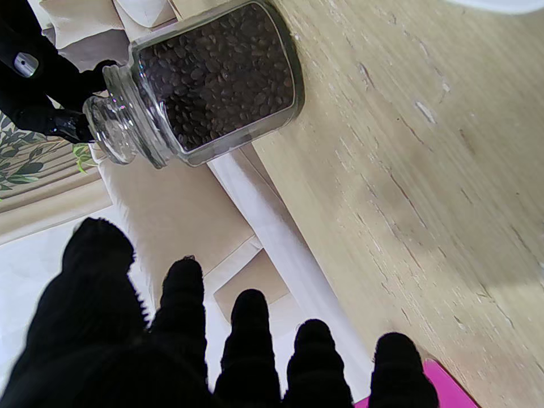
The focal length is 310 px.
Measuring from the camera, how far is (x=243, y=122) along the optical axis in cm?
26.4

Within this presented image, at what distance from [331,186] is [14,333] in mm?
558

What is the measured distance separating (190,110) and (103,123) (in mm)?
65

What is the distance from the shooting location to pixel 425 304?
0.271 meters

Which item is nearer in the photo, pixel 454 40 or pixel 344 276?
pixel 454 40

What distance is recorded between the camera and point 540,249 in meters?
0.144

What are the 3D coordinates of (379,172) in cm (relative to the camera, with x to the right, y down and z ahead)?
(8.2, -2.4, 24.2)

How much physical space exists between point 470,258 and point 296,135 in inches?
9.13

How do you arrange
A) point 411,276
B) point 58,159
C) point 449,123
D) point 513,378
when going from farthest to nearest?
1. point 58,159
2. point 411,276
3. point 513,378
4. point 449,123

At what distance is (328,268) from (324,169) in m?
0.216

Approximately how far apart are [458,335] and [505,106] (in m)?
0.186

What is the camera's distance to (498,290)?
0.597ft

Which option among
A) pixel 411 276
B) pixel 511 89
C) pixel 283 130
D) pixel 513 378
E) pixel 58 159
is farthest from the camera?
pixel 58 159

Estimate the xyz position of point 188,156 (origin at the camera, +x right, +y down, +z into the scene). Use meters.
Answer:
(-0.070, -0.039, 0.256)

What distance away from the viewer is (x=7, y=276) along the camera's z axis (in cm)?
51.8

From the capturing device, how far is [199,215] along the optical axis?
0.592 metres

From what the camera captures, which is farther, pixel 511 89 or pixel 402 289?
pixel 402 289

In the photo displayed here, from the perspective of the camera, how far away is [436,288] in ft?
0.797

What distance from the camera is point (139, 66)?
0.227 metres

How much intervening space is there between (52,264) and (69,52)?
1.779 feet

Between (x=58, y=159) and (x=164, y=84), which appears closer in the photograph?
(x=164, y=84)

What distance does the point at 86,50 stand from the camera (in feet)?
2.457

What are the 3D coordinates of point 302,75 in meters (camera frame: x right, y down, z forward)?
(0.026, -0.111, 0.271)
